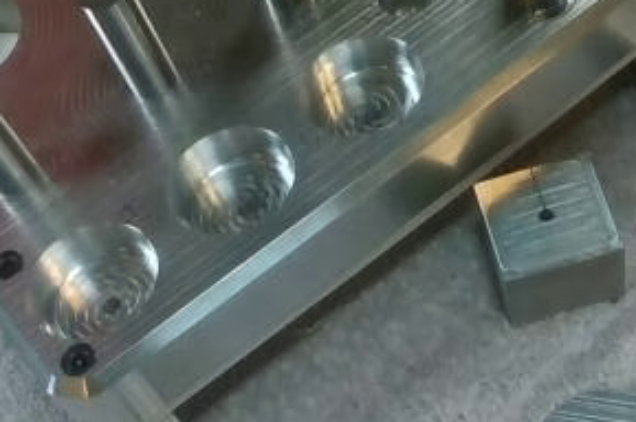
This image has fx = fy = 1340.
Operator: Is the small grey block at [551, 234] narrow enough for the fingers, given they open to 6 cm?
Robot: Yes
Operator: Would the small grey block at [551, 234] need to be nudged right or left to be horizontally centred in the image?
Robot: left
